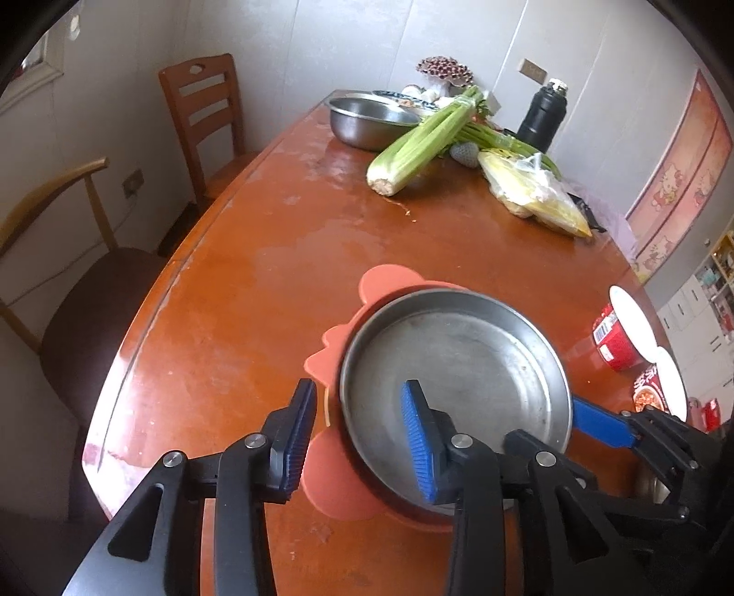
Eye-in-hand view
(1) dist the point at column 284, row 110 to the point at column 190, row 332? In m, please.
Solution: My estimate is 1.098m.
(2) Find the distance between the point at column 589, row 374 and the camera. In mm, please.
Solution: Approximately 220mm.
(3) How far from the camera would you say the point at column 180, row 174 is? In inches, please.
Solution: Roughly 37.9in from the viewpoint.
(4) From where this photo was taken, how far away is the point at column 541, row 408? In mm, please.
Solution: Around 141mm.
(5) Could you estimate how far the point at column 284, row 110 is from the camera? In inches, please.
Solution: Its depth is about 34.6in.
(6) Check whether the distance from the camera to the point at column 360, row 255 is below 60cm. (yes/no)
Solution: yes
